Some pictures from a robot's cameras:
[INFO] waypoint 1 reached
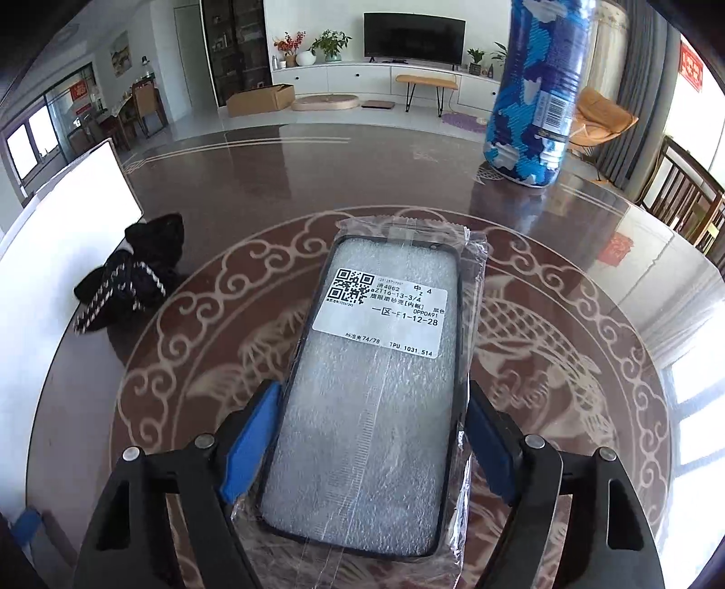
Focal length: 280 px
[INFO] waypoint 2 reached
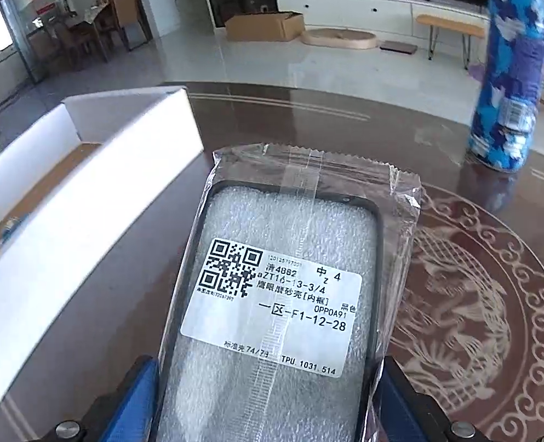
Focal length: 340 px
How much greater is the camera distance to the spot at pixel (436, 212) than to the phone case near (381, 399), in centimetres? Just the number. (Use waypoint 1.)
9.3
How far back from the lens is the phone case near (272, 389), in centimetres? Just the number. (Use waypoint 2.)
8.9
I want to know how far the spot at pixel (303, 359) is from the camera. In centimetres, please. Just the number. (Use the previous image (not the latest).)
11.1
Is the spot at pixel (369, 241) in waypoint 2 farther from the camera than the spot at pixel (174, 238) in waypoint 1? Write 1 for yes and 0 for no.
0
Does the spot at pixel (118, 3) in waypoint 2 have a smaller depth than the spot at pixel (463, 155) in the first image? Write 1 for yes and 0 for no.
0
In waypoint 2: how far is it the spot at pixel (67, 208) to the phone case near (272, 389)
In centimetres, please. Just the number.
29.1
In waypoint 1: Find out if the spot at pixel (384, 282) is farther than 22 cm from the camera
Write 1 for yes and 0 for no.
0
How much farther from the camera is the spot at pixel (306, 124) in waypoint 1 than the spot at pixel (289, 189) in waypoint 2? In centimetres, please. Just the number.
19.9
